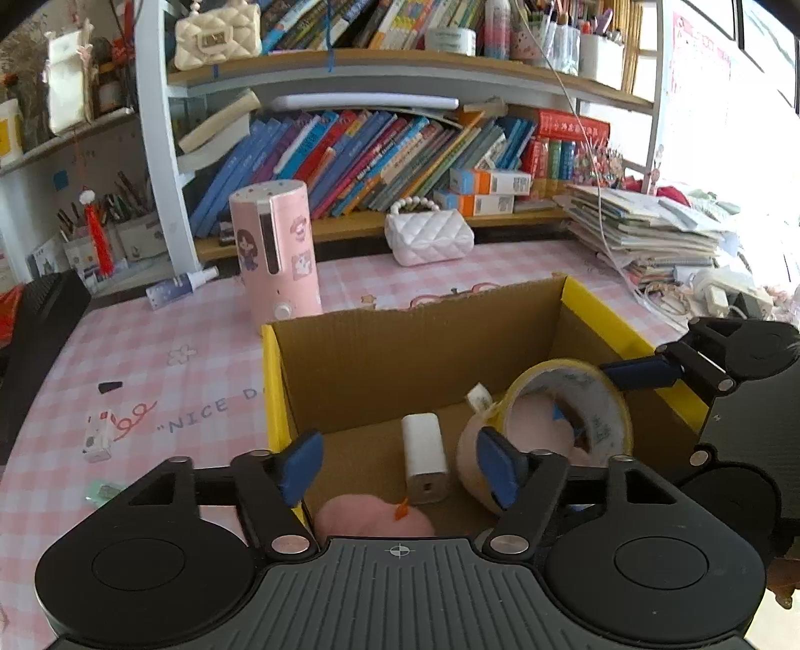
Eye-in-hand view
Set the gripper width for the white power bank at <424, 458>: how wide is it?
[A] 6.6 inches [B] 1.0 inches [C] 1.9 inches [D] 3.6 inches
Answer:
B
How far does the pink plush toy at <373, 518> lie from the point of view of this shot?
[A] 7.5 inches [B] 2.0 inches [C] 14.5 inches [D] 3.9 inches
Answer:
A
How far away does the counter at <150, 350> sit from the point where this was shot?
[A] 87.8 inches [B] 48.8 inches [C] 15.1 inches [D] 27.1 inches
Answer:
C
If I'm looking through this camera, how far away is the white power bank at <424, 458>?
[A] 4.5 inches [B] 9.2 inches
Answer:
B
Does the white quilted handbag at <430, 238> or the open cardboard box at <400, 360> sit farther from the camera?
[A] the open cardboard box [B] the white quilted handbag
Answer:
B
